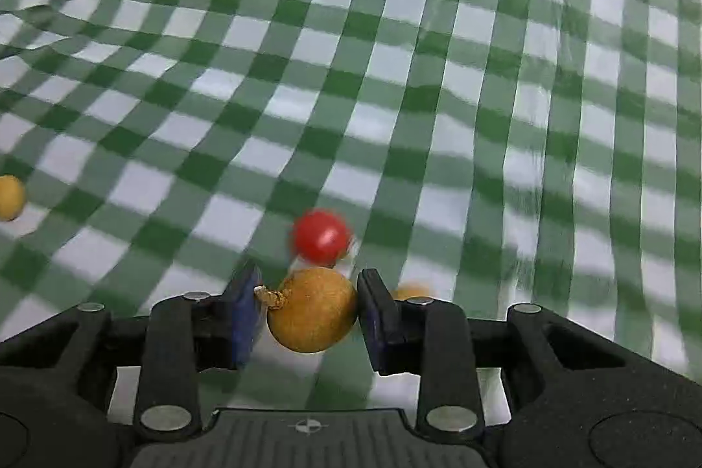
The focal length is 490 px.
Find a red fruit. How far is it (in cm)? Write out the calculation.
Location: (321, 234)
Edges: (292, 227), (348, 249)
Size in pixels = √((348 - 292)² + (249 - 227)²) = 60 px
Physical size ≈ 3.3 cm
Depth = focal length · physical size / size in pixels = 490 · 3.3 / 60 = 26.9 cm
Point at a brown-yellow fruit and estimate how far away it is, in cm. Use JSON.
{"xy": [312, 319], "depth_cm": 12.4}
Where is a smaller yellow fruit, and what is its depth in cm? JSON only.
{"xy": [3, 195], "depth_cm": 25.2}
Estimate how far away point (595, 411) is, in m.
0.052
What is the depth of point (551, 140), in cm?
33.4
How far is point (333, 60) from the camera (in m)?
0.376
